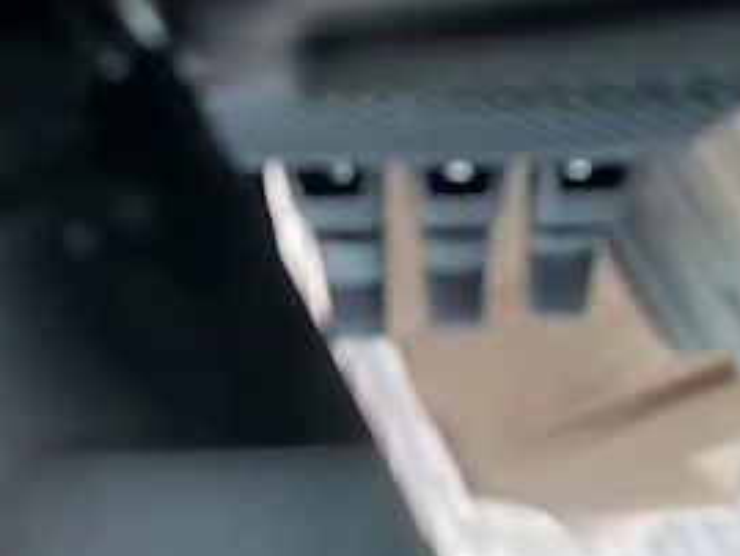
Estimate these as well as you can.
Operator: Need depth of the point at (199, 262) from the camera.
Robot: 7.2 centimetres.
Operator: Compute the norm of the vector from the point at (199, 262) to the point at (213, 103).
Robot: 1.7 centimetres.
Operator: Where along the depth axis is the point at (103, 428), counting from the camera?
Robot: 7.0 centimetres.
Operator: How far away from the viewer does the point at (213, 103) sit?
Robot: 8.0 centimetres.
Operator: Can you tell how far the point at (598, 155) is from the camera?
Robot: 8.9 centimetres.
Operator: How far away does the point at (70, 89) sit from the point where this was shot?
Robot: 6.8 centimetres.
